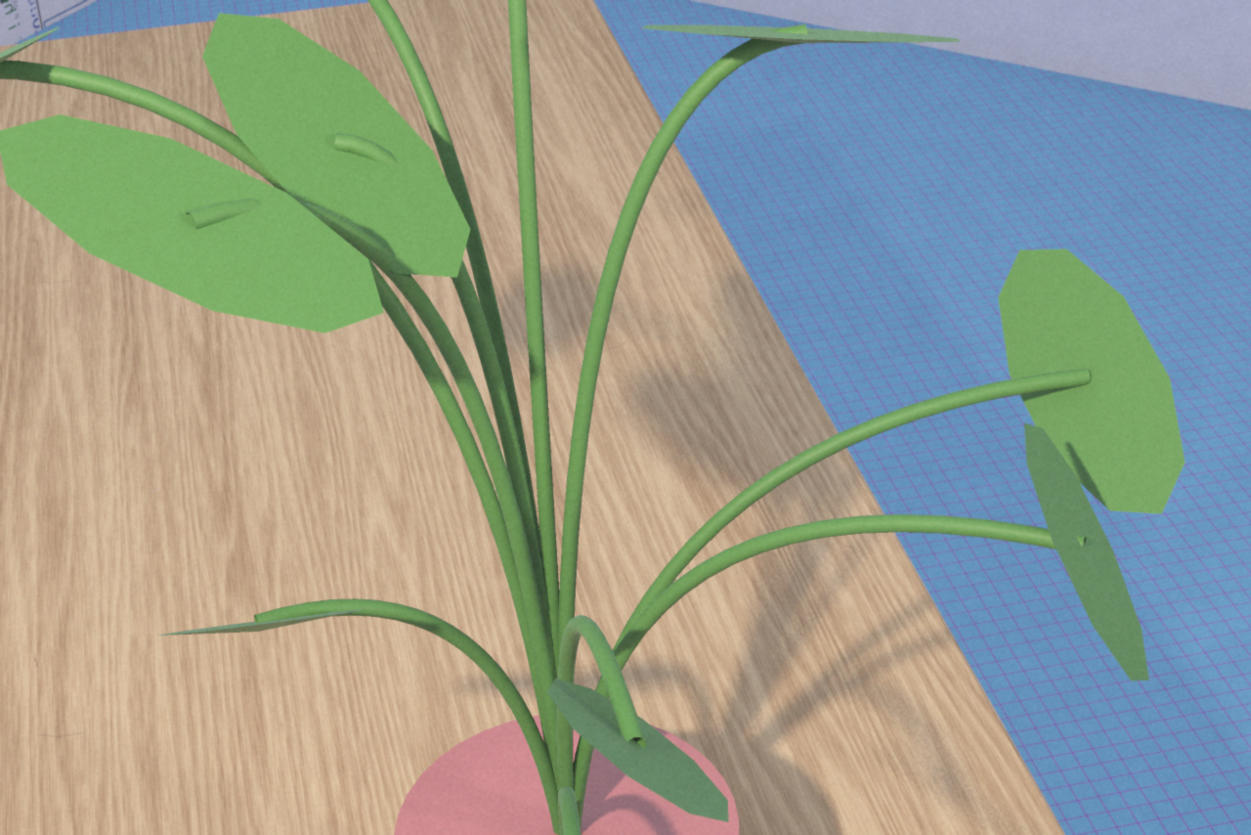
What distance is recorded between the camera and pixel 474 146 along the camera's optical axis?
1.084 meters

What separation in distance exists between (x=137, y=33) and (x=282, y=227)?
0.854 metres

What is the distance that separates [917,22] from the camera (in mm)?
2977

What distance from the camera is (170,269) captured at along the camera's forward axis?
15.68 inches

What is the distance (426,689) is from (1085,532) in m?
0.333

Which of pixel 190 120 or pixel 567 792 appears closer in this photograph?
pixel 190 120

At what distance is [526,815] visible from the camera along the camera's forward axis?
1.862ft

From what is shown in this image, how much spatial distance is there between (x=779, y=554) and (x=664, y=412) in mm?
106

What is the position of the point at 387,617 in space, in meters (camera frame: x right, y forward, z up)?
(-0.055, 0.499, -0.047)

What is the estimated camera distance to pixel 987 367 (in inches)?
90.22

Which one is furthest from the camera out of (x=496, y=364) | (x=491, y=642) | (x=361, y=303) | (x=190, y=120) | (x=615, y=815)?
(x=491, y=642)

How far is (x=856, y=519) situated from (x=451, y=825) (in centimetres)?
16.1

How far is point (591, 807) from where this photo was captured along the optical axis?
57.0cm

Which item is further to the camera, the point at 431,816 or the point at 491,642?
the point at 491,642

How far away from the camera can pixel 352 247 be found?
1.357 feet

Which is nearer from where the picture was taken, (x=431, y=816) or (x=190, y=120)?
(x=190, y=120)

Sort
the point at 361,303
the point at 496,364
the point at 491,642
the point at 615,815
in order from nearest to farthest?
the point at 361,303, the point at 496,364, the point at 615,815, the point at 491,642

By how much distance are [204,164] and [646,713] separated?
353 mm

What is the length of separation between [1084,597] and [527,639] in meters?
0.155

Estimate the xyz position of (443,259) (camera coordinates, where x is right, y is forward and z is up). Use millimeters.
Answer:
(-38, 446, 33)

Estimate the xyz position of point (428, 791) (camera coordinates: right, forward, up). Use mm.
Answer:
(-53, 577, -101)

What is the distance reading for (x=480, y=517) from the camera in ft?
2.686

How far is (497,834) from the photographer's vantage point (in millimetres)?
562
